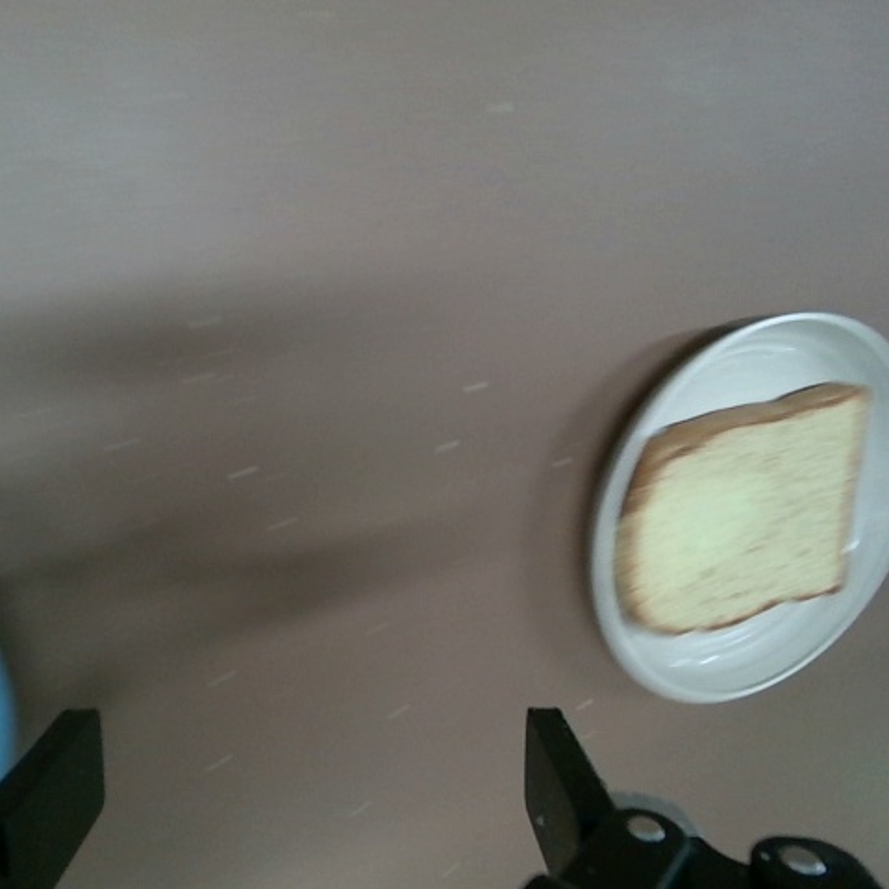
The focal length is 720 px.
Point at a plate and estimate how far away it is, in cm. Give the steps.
Pixel: (776, 356)
Edges: (650, 689), (859, 322)
Span in pixels = √((859 − 650)² + (689 − 322)²) = 422 px
Actual span ≈ 20.6 cm
Distance from the camera = focal length × actual span / span in pixels = 720 × 20.6 / 422 = 35.1 cm
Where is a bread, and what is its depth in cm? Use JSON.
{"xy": [736, 517], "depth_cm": 36.4}
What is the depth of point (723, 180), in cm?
32.1
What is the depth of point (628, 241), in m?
0.313
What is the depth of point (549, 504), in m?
0.336
